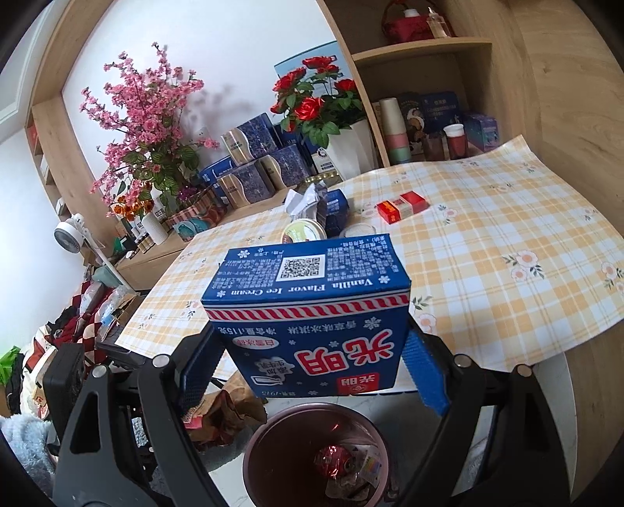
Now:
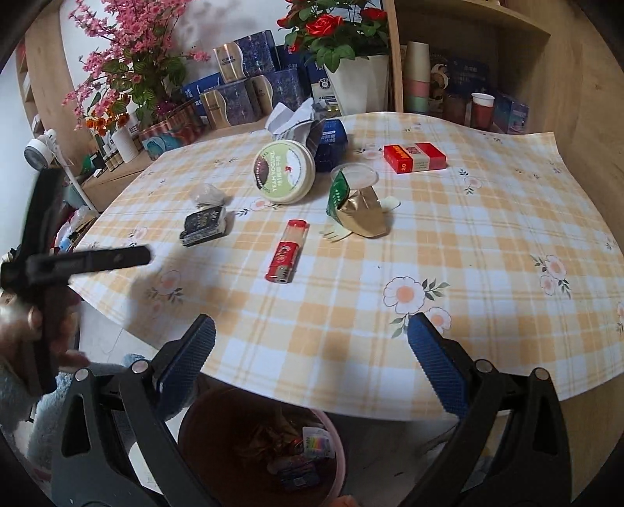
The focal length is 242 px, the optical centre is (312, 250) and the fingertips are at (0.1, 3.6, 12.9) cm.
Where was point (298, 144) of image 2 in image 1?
[310, 220]
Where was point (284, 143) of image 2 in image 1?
[300, 222]
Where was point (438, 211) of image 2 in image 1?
[421, 246]
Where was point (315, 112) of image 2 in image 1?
[318, 193]
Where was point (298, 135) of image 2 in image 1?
[309, 214]
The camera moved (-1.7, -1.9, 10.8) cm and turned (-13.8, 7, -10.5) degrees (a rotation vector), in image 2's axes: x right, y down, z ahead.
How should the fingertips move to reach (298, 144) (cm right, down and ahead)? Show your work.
Match in image 1: (310, 220)
Lens distortion: too large to triangulate
Estimated depth ≈ 29.0 cm
Right of the camera ≈ -1.8 cm
Down from the camera ≈ -13.7 cm
From the fingertips = (right, down, depth) - fingertips = (-1.8, -13.7, 29.0) - (0.1, 3.6, 12.9) = (-1.9, -17.3, 16.1) cm
Would closing now pinch that exact spot? no
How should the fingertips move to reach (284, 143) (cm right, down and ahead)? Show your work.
Match in image 1: (300, 222)
Lens distortion: too large to triangulate
Estimated depth ≈ 28.6 cm
Right of the camera ≈ -3.6 cm
Down from the camera ≈ -13.6 cm
From the fingertips = (right, down, depth) - fingertips = (-3.6, -13.6, 28.6) - (0.1, 3.6, 12.9) = (-3.7, -17.2, 15.7) cm
Would closing now pinch that exact spot? no
